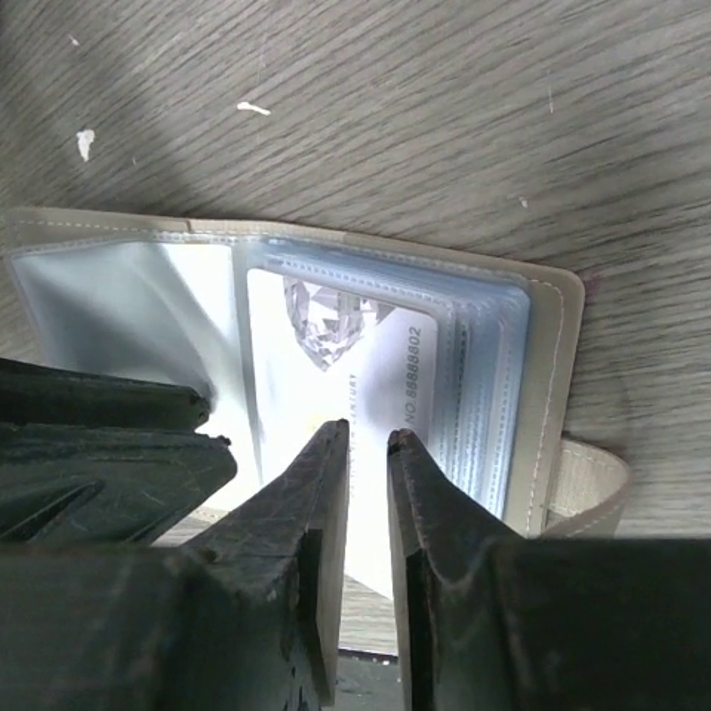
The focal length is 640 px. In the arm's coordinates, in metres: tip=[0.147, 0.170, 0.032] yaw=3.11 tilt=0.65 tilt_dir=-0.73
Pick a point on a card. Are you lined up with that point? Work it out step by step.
Card: at (341, 344)
Spot straight below the gripper: (395, 413)
Error right in the image ≈ -0.015 m
Error up in the image ≈ 0.015 m
Image right, in the arm's axes = (cos(yaw), sin(yaw)) = (cos(3.11), sin(3.11)) = (-1.000, 0.032)
Image up, in the arm's axes = (-sin(yaw), cos(yaw)) = (-0.032, -1.000)
Move = error right × image right + error up × image up = -0.015 × (-1.000, 0.032) + 0.015 × (-0.032, -1.000) = (0.015, -0.015) m
Target = tip + move = (0.147, 0.170) + (0.015, -0.015) = (0.162, 0.155) m
Distance to move = √(0.015² + (-0.015)²) = 0.021 m
Lined up (within 0.02 m)? 0.021 ≥ 0.02, so no
